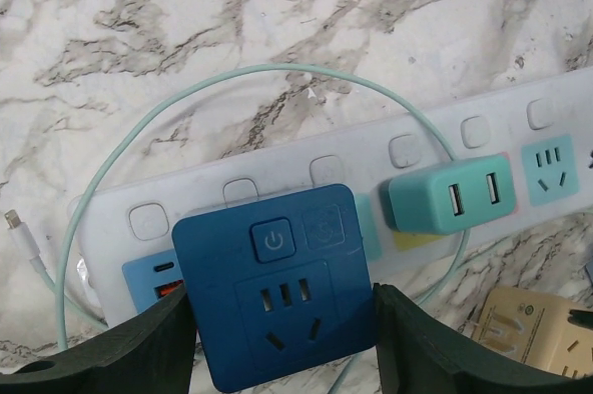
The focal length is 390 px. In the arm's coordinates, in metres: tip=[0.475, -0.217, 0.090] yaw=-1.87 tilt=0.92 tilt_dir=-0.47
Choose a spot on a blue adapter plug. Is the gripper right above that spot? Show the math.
Blue adapter plug: pixel (275, 250)
Spot straight below the gripper: (291, 294)
Error right in the image ≈ -0.008 m
Error up in the image ≈ 0.016 m
Image right, in the arm's axes = (cos(yaw), sin(yaw)) = (cos(-1.87), sin(-1.87)) = (-0.295, -0.956)
Image up, in the arm's axes = (-sin(yaw), cos(yaw)) = (0.956, -0.295)
Move = error right * image right + error up * image up = -0.008 * (-0.295, -0.956) + 0.016 * (0.956, -0.295) = (0.018, 0.003) m
Goal = tip + move = (0.475, -0.217) + (0.018, 0.003) = (0.493, -0.214) m
Distance to move = sqrt(0.018^2 + 0.003^2) = 0.018 m
Lined up (within 0.02 m)? 0.018 < 0.02, so yes
